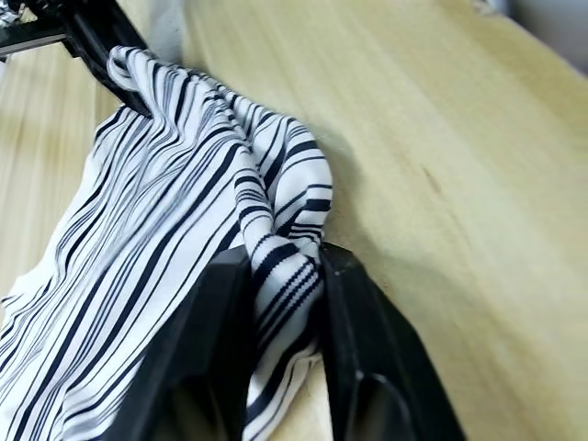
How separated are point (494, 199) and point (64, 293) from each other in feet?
0.792

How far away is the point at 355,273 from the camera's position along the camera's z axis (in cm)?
7.4

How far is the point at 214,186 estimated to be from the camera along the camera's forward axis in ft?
0.419

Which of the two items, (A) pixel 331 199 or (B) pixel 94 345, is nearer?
(A) pixel 331 199

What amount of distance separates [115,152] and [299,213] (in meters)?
0.162

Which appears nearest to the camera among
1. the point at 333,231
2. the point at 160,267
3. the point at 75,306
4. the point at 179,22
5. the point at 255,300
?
the point at 255,300

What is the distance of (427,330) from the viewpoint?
0.258 ft

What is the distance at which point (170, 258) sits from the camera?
5.17 inches

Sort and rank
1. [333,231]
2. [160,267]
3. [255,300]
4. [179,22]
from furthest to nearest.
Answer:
[179,22] → [160,267] → [333,231] → [255,300]

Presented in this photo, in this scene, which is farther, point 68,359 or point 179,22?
point 179,22

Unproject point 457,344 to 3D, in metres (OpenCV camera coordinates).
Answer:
(0.044, 0.030, 0.076)

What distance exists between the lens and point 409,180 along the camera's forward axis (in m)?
0.094

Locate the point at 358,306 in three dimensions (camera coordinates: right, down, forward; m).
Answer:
(0.015, 0.017, 0.065)

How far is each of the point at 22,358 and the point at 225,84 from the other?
0.235m

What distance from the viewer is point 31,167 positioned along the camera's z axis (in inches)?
13.87

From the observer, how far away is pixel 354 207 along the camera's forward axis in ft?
0.319

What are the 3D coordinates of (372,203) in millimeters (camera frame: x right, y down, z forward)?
(26, -11, 96)

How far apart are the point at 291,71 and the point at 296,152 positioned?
2.14 inches

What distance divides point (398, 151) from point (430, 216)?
2.7cm

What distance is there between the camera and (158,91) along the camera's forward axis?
0.159m

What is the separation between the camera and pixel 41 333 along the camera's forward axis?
0.187 m

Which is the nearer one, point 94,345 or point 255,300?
point 255,300
